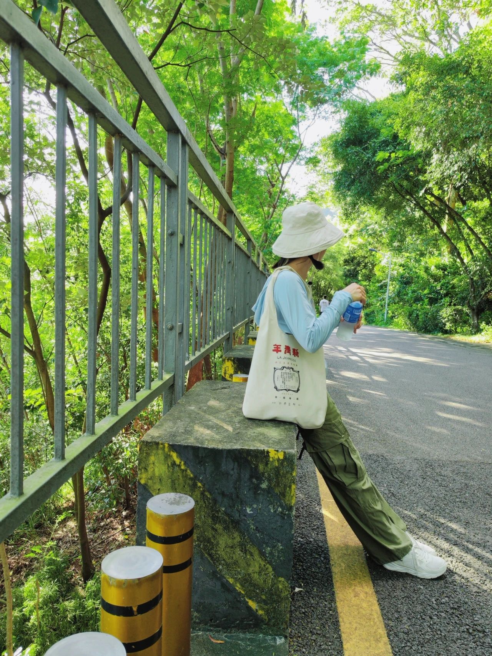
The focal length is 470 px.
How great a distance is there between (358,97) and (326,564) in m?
20.7

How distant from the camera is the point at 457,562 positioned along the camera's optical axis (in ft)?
8.36

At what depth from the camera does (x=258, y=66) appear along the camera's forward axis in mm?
6004

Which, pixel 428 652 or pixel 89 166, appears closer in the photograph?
pixel 89 166

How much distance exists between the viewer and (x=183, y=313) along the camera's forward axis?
256 centimetres

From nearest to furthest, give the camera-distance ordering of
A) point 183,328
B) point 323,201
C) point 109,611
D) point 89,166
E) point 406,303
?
point 109,611, point 89,166, point 183,328, point 323,201, point 406,303

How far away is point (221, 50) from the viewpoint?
7.10 metres

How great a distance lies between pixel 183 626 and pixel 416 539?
1.73 meters

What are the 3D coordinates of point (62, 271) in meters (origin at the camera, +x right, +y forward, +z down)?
(-0.47, 1.21, -0.14)

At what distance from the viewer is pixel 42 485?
1145 millimetres

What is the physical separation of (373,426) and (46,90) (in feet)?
14.3

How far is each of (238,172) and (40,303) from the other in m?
8.07

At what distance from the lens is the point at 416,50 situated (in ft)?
51.9

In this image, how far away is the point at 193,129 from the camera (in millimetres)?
7992

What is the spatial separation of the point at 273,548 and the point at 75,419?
3.38m

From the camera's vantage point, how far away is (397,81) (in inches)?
685

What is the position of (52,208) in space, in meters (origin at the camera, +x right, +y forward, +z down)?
(-1.53, 3.74, -0.94)

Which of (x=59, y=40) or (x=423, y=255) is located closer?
(x=59, y=40)

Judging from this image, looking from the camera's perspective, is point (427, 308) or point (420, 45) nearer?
point (420, 45)

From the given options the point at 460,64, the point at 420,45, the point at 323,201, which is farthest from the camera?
the point at 323,201

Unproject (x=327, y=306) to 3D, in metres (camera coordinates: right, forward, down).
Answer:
(0.42, 2.47, -0.11)

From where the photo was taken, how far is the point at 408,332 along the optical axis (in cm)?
2527

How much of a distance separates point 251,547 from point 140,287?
4.26m
